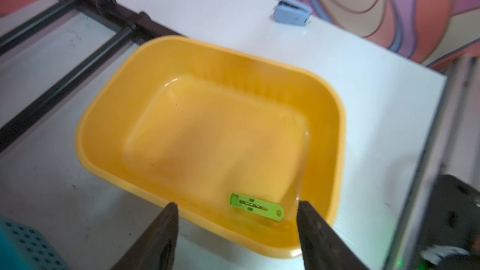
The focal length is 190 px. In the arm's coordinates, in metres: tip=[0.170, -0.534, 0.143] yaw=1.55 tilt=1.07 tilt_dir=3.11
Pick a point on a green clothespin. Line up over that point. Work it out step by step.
Green clothespin: pixel (256, 206)
Spot straight below the gripper: (237, 224)
Offset right in the image ≈ 0.019 m
Offset up in the image ≈ 0.016 m
Image right, in the arm's axes = (cos(yaw), sin(yaw)) = (cos(1.55), sin(1.55)) = (0.021, 1.000)
Image up, in the arm's axes = (-sin(yaw), cos(yaw)) = (-1.000, 0.021)
Move = offset right × image right + offset up × image up = 0.019 × (0.021, 1.000) + 0.016 × (-1.000, 0.021) = (-0.016, 0.019) m
Goal = tip + move = (0.170, -0.534) + (-0.016, 0.019) = (0.154, -0.515) m
Distance to move = √((-0.016)² + 0.019²) = 0.025 m
Lined up to begin with (within 0.02 m)? 0.025 ≥ 0.02, so no
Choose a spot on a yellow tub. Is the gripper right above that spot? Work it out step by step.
Yellow tub: pixel (103, 127)
Spot straight below the gripper: (237, 224)
Offset right in the image ≈ -0.141 m
Offset up in the image ≈ 0.084 m
Image right, in the arm's axes = (cos(yaw), sin(yaw)) = (cos(1.55), sin(1.55)) = (0.021, 1.000)
Image up, in the arm's axes = (-sin(yaw), cos(yaw)) = (-1.000, 0.021)
Move = offset right × image right + offset up × image up = -0.141 × (0.021, 1.000) + 0.084 × (-1.000, 0.021) = (-0.087, -0.139) m
Goal = tip + move = (0.170, -0.534) + (-0.087, -0.139) = (0.083, -0.673) m
Distance to move = √((-0.087)² + (-0.139)²) = 0.164 m
Lined up (within 0.02 m)? 0.164 ≥ 0.02, so no
